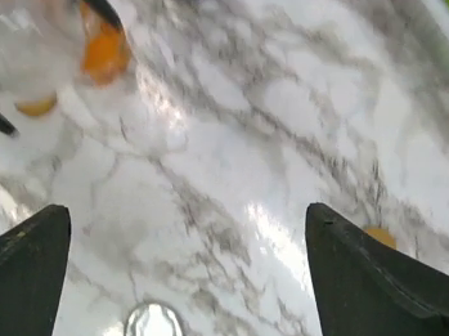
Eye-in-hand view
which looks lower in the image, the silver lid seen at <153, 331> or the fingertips The silver lid seen at <153, 331> is lower in the image.
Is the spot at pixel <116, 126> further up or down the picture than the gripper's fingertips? The spot at pixel <116, 126> is further up in the picture.
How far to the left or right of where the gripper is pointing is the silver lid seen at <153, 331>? It comes to 1.6 in to the left.
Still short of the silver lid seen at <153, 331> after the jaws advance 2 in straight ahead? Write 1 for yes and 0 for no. 1
